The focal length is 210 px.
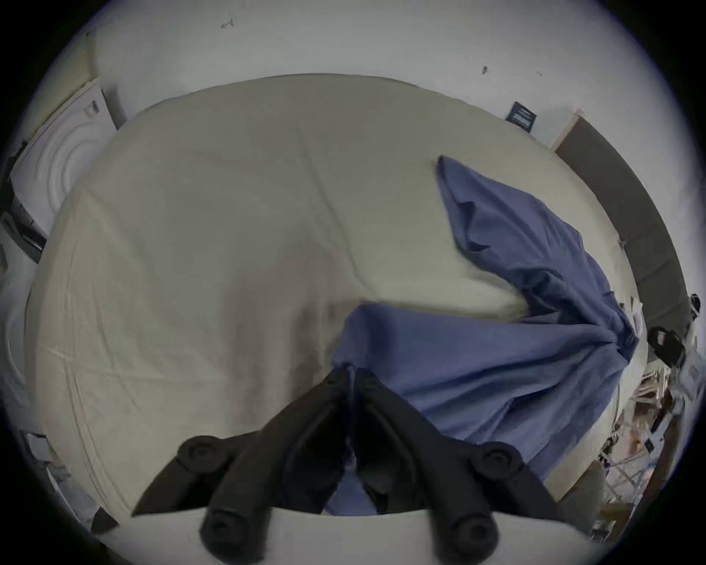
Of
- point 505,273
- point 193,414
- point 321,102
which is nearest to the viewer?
point 193,414

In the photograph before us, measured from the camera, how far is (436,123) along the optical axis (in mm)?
333

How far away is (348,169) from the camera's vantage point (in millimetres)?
215

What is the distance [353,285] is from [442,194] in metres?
0.156

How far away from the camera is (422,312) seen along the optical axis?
0.160 meters

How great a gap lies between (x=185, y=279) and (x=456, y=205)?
284 millimetres

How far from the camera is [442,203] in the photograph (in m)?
0.214

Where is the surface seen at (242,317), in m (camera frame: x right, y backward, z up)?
(-0.083, -0.141, -0.026)

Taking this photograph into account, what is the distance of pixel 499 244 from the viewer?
193mm

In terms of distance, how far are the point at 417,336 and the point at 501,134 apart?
705 millimetres

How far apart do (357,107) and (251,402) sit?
0.471 meters

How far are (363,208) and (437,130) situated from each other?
30.1 centimetres

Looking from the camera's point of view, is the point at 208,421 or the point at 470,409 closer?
the point at 208,421

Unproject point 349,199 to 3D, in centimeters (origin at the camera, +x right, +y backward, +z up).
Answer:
(-0.4, -19.5, 8.3)

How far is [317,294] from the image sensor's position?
0.510ft

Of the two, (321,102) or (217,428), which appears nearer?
(217,428)

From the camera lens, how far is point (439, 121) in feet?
1.129

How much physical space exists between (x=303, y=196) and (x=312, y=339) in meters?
0.136

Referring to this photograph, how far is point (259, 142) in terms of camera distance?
0.739 feet

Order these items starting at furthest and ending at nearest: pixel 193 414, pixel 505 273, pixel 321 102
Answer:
pixel 321 102 → pixel 505 273 → pixel 193 414

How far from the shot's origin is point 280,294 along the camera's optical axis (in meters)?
0.152

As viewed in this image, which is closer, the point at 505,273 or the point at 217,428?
the point at 217,428

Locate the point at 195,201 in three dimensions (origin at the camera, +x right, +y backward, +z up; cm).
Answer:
(-17.3, -17.5, 9.1)
